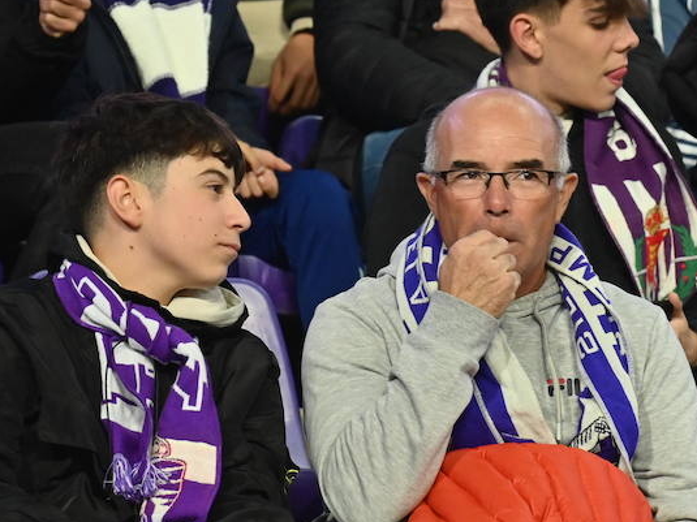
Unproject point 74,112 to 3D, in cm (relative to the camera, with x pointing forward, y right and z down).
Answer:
(884, -52, -28)

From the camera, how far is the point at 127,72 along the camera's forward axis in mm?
8820

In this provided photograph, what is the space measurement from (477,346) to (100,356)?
496mm

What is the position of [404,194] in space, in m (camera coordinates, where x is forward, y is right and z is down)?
(7.34, 0.09, -0.11)

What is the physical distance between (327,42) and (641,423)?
107 inches

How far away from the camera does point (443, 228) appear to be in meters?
6.44

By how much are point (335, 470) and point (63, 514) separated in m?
0.40

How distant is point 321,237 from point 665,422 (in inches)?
81.6

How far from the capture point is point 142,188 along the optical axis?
6.38m

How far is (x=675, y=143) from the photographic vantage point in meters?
8.04

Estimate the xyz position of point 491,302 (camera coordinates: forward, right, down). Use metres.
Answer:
(5.99, 0.19, 0.05)

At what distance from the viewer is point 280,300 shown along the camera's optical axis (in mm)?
8431

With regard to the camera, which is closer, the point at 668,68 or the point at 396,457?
the point at 396,457

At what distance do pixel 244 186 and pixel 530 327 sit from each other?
177cm

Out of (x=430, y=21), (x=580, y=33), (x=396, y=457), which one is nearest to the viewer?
(x=396, y=457)

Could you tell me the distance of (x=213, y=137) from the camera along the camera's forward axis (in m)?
6.54

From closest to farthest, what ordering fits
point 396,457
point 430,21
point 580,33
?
1. point 396,457
2. point 580,33
3. point 430,21

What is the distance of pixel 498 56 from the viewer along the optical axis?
8.79m

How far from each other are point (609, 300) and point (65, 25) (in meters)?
2.44

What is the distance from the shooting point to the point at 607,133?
25.3ft

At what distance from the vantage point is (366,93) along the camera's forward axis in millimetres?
8595

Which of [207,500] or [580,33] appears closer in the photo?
[207,500]

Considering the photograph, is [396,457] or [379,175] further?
[379,175]
